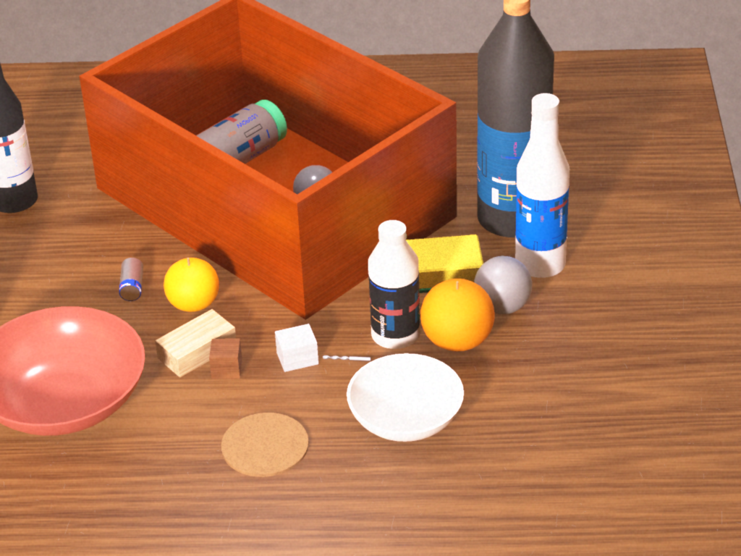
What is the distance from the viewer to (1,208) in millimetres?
2339

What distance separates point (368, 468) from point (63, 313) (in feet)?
1.33

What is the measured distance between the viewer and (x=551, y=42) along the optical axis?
159.48 inches

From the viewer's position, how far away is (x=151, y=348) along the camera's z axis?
2.14m

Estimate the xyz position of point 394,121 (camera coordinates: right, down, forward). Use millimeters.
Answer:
(30, -190, 2281)

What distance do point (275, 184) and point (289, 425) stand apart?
270 mm

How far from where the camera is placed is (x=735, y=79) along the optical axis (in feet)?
12.86

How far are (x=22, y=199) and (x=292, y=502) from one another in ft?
2.04

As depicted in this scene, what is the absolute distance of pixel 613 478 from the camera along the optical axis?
1954mm

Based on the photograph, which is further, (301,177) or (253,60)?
(253,60)

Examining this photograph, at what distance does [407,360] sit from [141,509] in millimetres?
336

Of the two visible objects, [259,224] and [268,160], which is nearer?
[259,224]

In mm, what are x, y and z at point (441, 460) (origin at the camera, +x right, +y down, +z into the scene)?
(75, 194, 1983)

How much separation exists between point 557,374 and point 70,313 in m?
0.55

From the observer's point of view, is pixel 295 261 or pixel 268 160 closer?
pixel 295 261

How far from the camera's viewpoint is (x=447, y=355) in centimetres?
211.0

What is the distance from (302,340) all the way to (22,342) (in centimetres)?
31.7

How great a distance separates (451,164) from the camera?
88.43 inches

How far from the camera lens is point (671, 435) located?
6.563 feet

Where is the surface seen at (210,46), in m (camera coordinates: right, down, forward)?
(-0.205, -0.296, 2.397)

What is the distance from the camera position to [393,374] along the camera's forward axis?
2061 mm
